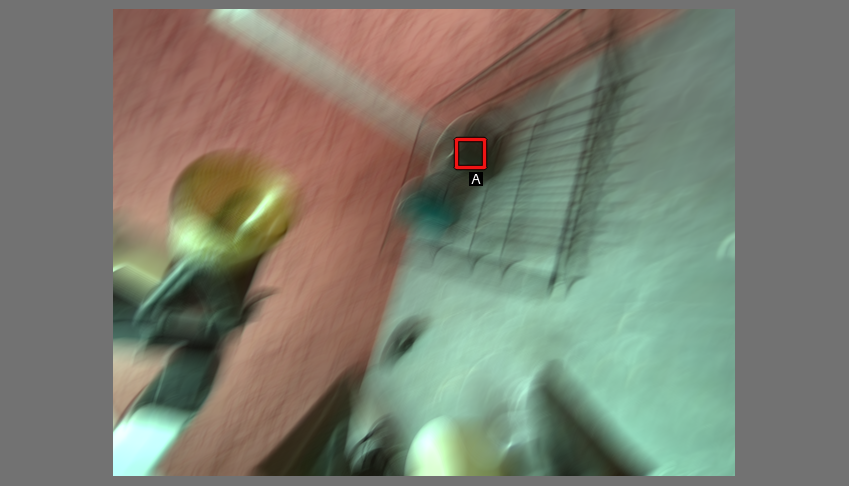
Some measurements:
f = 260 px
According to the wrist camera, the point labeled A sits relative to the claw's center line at 0.2in up.
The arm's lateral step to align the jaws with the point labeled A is 1.9in to the right.
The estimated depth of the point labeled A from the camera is 18.3in.
